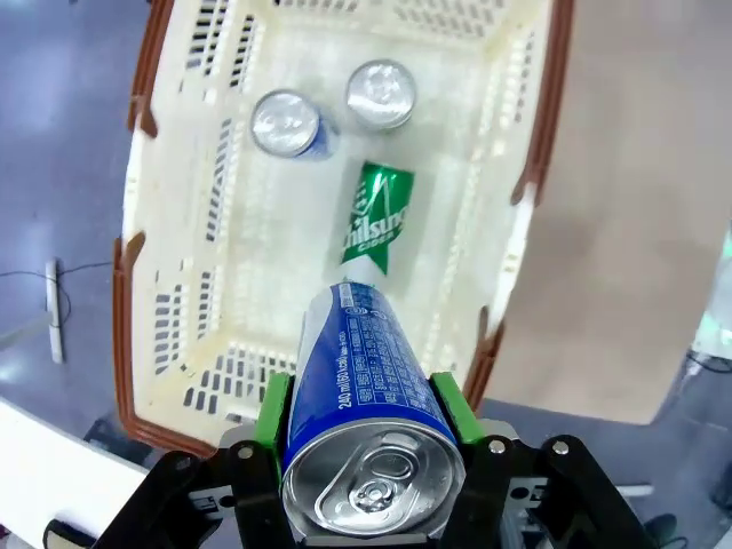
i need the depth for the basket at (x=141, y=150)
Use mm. 227 mm
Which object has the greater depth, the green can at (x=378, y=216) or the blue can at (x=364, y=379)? The green can
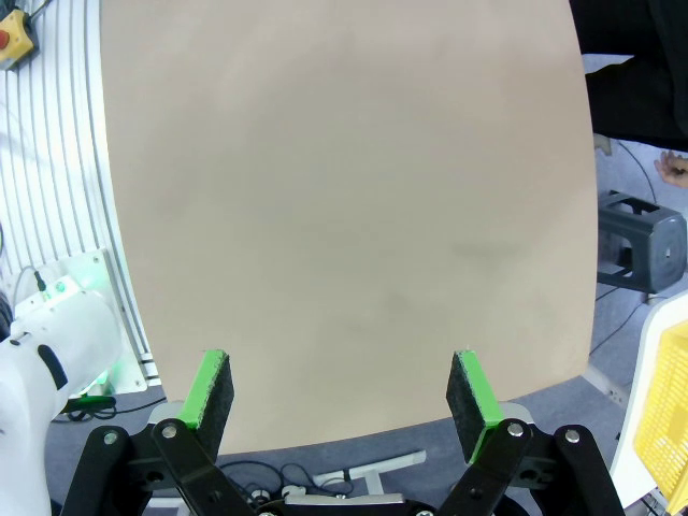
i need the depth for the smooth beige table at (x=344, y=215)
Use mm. 416 mm
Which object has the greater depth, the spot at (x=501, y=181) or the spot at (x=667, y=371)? The spot at (x=667, y=371)
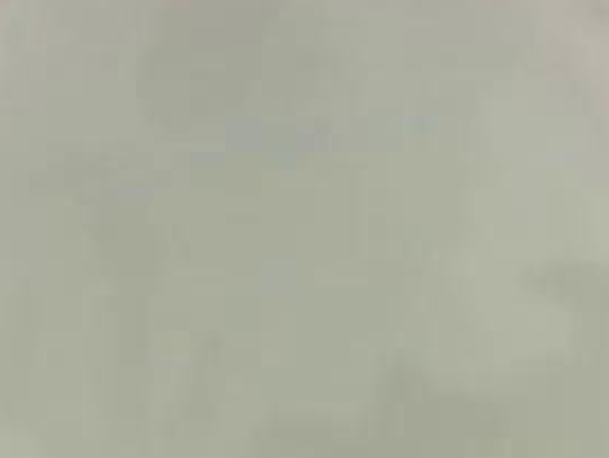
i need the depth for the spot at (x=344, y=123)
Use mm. 417 mm
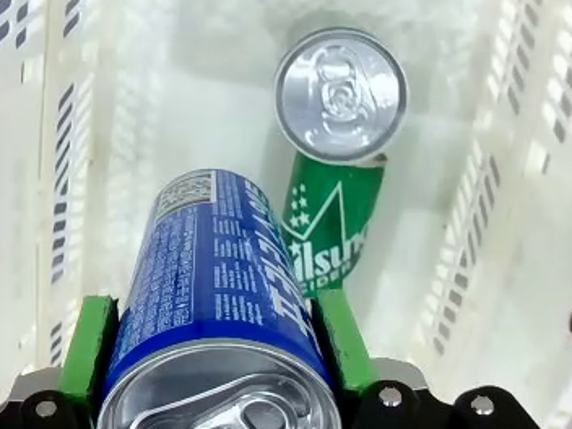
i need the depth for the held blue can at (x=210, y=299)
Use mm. 122 mm
